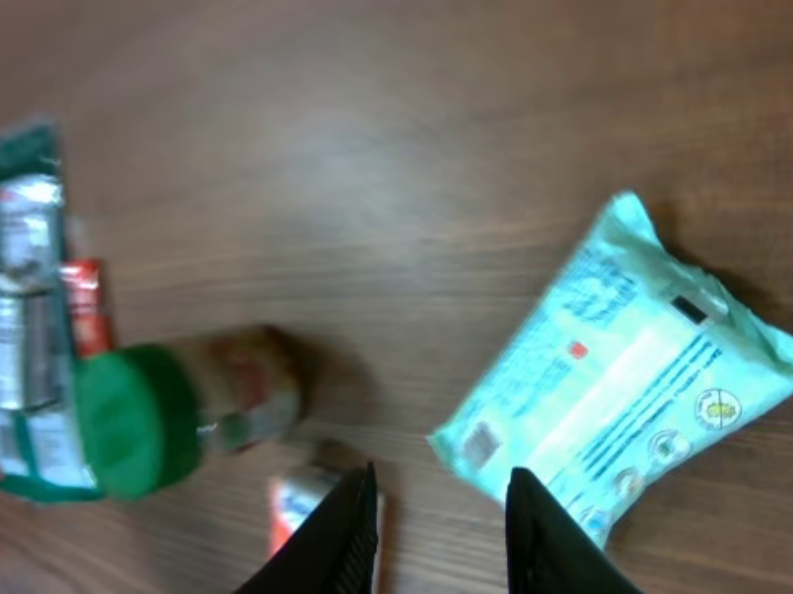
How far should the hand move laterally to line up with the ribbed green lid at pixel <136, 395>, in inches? left: 5.0 in
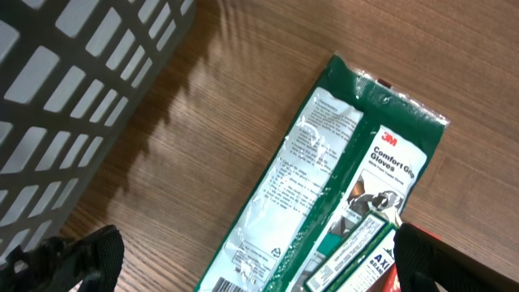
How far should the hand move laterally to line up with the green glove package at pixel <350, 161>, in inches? right: 3.2 in
